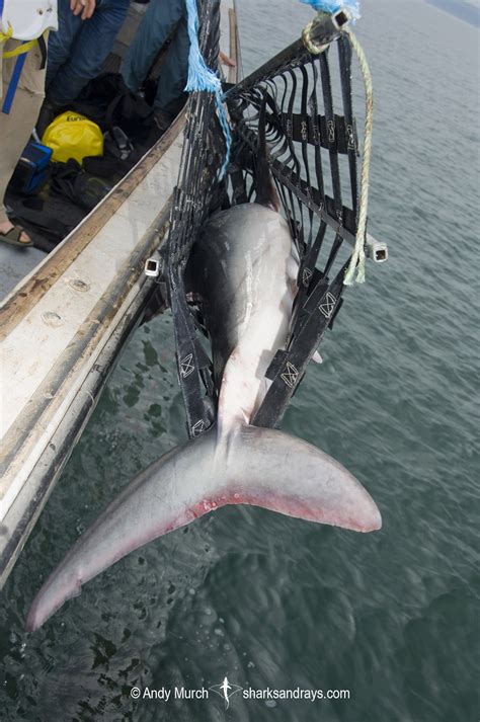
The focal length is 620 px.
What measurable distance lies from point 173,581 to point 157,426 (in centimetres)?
131

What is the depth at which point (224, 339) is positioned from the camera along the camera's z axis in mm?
3125

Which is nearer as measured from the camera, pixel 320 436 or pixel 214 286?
pixel 214 286

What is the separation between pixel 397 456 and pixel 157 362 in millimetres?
2331

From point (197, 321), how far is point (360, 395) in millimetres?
3126

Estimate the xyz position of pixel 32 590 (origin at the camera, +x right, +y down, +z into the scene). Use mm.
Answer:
(-1119, 1242, 3359)

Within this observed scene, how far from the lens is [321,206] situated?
3.31 m

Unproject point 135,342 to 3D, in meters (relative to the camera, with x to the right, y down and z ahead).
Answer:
(-0.94, -0.16, 5.59)

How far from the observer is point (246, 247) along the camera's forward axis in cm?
349

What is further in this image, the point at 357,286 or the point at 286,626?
the point at 357,286

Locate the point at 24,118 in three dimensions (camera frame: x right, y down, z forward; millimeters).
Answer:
(-1429, -1608, 4129)

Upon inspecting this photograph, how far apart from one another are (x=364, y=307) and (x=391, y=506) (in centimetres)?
350

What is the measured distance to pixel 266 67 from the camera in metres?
3.54

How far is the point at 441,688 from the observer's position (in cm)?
387

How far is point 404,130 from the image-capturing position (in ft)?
55.6

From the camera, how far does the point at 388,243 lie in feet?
33.1

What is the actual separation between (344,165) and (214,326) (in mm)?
9147

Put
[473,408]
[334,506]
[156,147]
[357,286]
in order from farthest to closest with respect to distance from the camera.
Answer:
[357,286]
[473,408]
[156,147]
[334,506]

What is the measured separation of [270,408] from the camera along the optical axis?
8.97 feet

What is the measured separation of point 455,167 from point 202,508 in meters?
15.2

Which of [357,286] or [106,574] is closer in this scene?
[106,574]

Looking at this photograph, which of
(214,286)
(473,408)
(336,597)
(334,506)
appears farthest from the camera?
(473,408)

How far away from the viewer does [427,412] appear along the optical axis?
644cm
